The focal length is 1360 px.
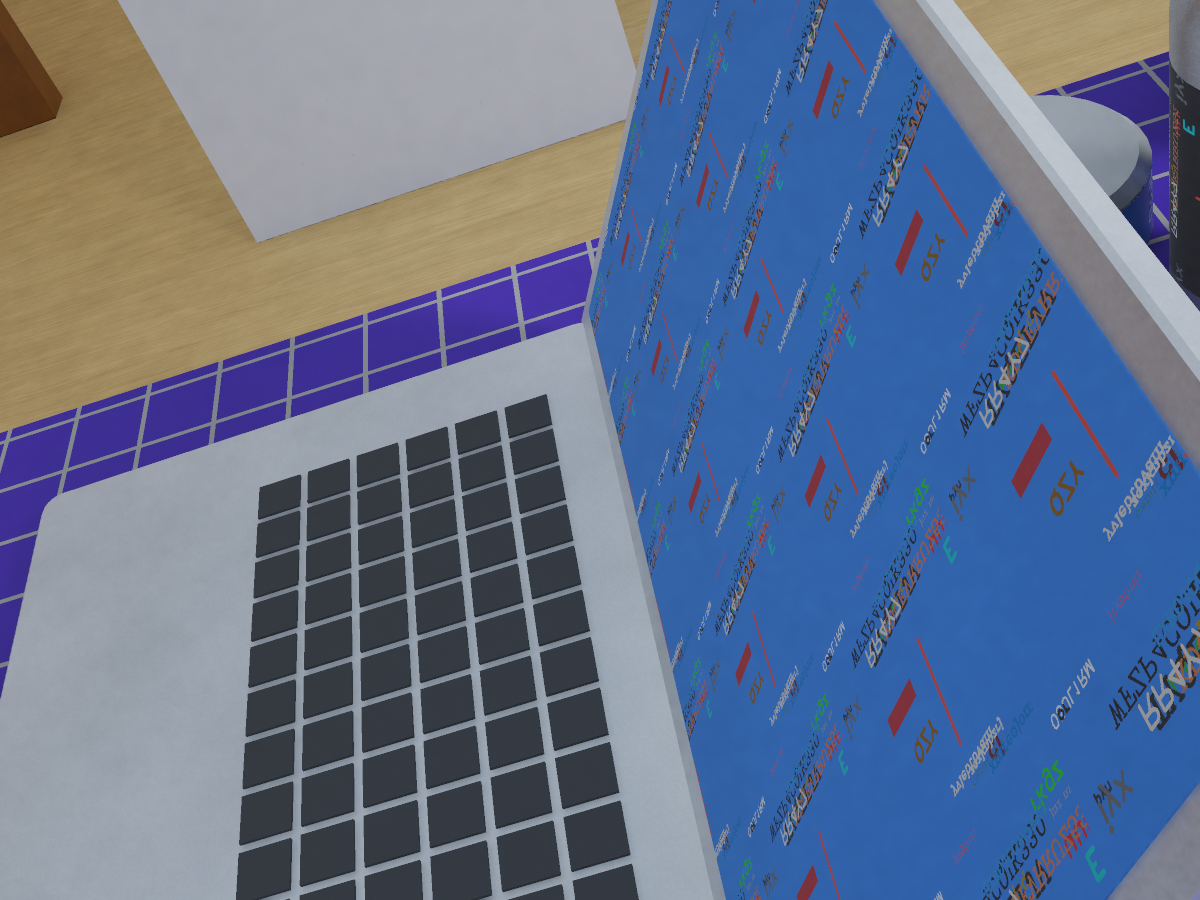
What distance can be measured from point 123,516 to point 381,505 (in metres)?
0.11

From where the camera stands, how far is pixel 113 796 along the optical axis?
0.42 meters

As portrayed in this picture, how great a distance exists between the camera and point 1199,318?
0.18 metres

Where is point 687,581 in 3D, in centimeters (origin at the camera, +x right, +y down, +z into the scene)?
(2.4, 3.6, 36.9)

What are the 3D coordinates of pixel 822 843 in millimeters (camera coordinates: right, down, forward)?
(44, 79, 273)

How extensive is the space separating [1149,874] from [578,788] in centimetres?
21.4

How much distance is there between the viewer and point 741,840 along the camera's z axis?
0.32 m

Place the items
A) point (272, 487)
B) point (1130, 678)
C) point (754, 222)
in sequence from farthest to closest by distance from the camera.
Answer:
point (272, 487) > point (754, 222) > point (1130, 678)

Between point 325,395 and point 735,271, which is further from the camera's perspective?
point 325,395

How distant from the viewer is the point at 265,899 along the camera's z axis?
1.231 feet

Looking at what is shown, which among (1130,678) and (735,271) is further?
(735,271)

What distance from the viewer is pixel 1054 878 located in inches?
7.60

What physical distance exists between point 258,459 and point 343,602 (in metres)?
0.09

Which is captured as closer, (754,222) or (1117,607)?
(1117,607)

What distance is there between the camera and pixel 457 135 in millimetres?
2162

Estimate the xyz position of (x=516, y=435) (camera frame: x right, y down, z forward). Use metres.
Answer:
(-0.029, -0.005, 0.479)

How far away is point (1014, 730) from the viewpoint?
0.673 feet

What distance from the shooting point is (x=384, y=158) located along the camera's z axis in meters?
2.17

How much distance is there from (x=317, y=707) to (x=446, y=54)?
5.876 ft

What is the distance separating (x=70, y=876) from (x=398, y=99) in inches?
72.41

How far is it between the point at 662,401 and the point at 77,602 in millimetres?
231

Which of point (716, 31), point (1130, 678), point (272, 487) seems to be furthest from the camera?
point (272, 487)

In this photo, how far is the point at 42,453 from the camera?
1.895 ft
